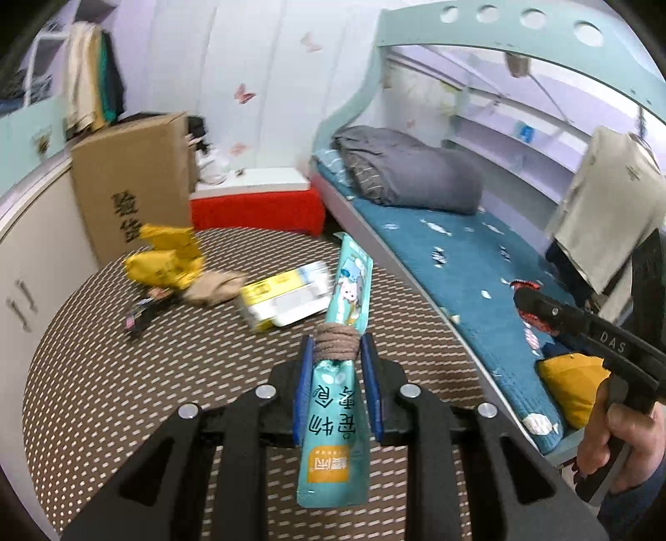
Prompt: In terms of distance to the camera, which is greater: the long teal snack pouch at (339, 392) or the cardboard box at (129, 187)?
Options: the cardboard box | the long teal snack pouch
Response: the cardboard box

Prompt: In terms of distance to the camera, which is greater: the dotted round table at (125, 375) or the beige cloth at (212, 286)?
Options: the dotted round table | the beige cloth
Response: the beige cloth

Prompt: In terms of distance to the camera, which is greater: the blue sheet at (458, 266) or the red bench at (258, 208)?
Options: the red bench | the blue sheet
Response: the red bench

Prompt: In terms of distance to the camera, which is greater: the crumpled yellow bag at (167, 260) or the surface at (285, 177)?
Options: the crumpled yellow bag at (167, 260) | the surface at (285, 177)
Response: the surface at (285, 177)

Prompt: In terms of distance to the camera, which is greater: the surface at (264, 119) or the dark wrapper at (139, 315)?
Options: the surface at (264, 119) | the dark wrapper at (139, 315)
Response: the surface at (264, 119)

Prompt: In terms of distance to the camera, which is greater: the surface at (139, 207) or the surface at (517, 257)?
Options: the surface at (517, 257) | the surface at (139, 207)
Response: the surface at (517, 257)

